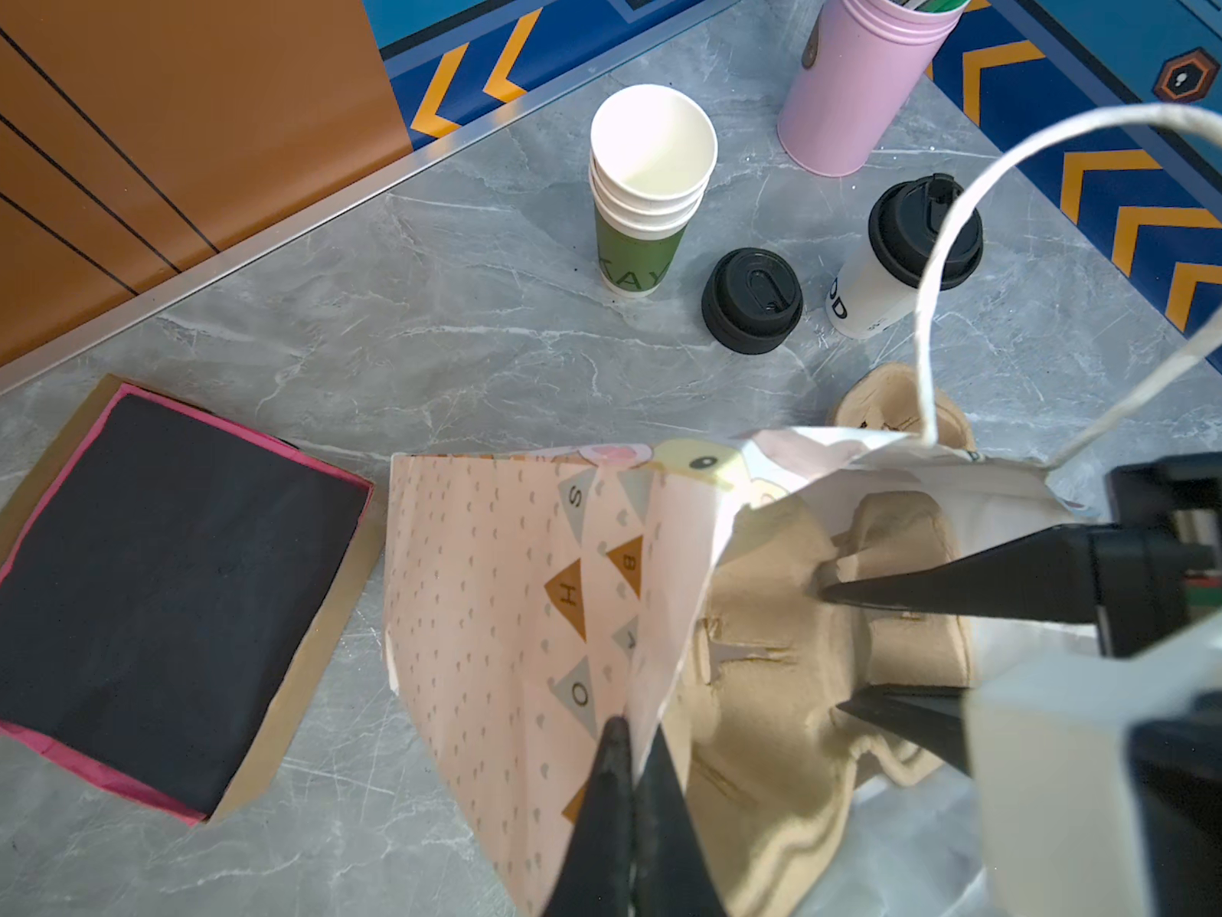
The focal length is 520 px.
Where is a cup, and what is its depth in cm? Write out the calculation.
Location: (654, 142)
Endpoints: (591, 187), (703, 193)
Size in the image = sqrt((703 - 591)**2 + (193 - 187)**2) = 112 px
Real size ~ 7.9 cm
Depth = focal length * real size / size in the image = 520 * 7.9 / 112 = 36.7 cm
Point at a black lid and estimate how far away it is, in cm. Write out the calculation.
Location: (751, 295)
Endpoints: (720, 342), (783, 259)
Size in the image = sqrt((783 - 720)**2 + (342 - 259)**2) = 104 px
Real size ~ 9.0 cm
Depth = focal length * real size / size in the image = 520 * 9.0 / 104 = 45.0 cm
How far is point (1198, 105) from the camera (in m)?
0.499
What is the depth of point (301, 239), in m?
0.461
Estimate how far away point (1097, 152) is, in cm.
57.9
